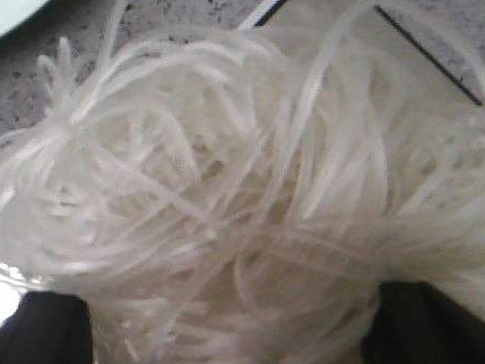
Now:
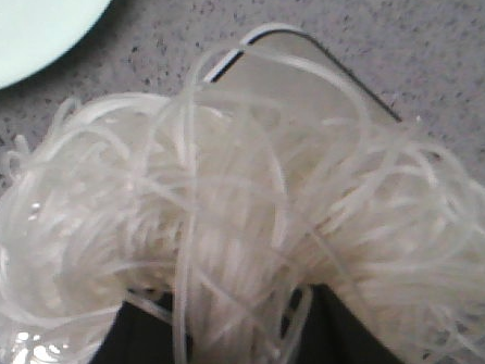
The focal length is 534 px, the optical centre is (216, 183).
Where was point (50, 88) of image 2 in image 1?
[20, 58]
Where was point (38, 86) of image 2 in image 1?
[4, 55]
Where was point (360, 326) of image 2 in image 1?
on the gripper
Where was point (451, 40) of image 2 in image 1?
out of view
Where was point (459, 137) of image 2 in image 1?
out of view
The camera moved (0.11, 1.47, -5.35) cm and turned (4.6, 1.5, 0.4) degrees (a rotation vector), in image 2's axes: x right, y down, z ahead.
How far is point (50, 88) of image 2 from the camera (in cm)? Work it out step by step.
In image 1: (20, 58)
Lens distortion: small
Without the rotation = (20, 58) rotated by (-4.6, -1.5, -0.4) degrees = (6, 103)
Disparity in x = 6 - 50 = -44 px
Pixels from centre = 6 - 216 = -210 px
Depth = (focal length * move right - pixels from centre * move ahead) / disparity = (534 * 0.11 - (-210) * (-5.35)) / (-44) = (58.74 - 1123.5) / (-44) = -1064.76 / (-44) = 24.2 cm
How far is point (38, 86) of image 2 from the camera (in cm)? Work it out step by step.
In image 1: (4, 55)
Lens distortion: small
Without the rotation = (4, 55) rotated by (-4.6, -1.5, -0.4) degrees = (-10, 100)
Disparity in x = -10 - 38 = -48 px
Pixels from centre = -10 - 216 = -226 px
Depth = (focal length * move right - pixels from centre * move ahead) / disparity = (534 * 0.11 - (-226) * (-5.35)) / (-48) = (58.74 - 1209.1) / (-48) = -1150.36 / (-48) = 24.0 cm
